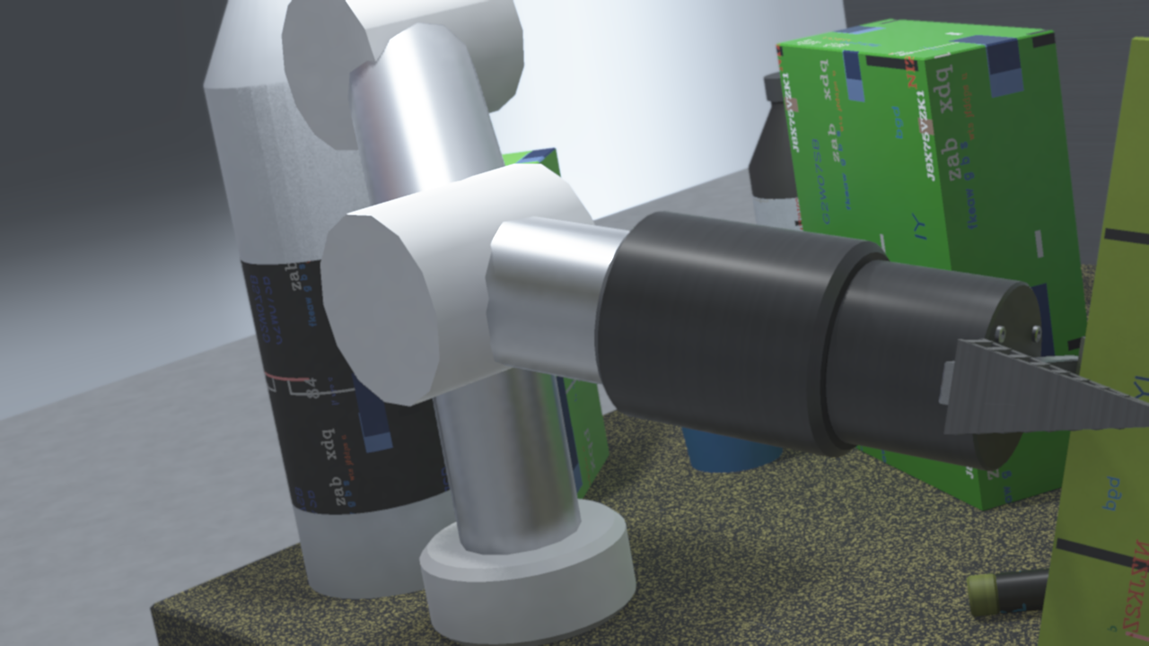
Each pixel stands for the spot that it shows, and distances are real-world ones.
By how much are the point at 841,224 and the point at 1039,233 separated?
0.110 m

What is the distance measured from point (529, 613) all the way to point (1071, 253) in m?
0.280

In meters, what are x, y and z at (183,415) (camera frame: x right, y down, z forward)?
(-0.957, 0.228, 5.054)

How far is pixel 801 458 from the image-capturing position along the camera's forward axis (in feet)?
3.303

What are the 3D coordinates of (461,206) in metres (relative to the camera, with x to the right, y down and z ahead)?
(-0.037, -0.038, 0.682)

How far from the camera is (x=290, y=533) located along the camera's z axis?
4.012m

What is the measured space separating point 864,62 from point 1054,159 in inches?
3.61

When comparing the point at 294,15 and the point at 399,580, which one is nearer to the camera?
the point at 294,15

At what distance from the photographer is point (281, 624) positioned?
90.4 centimetres

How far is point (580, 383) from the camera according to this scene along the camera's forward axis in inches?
40.16

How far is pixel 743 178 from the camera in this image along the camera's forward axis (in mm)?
6884

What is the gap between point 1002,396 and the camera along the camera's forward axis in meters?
0.545

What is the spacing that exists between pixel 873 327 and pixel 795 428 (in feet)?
0.132

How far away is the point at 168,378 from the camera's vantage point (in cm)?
547.6

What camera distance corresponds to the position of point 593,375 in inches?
26.16

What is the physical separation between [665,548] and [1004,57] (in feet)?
0.847

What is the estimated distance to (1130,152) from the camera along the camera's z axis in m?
0.564

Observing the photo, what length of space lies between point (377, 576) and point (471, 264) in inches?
11.18

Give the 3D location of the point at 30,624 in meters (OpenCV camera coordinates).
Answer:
(-0.989, 0.549, 3.750)

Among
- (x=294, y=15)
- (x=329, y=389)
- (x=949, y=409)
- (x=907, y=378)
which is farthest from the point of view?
(x=329, y=389)

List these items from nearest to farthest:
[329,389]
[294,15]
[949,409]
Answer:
[949,409] < [294,15] < [329,389]

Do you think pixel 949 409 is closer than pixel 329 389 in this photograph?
Yes
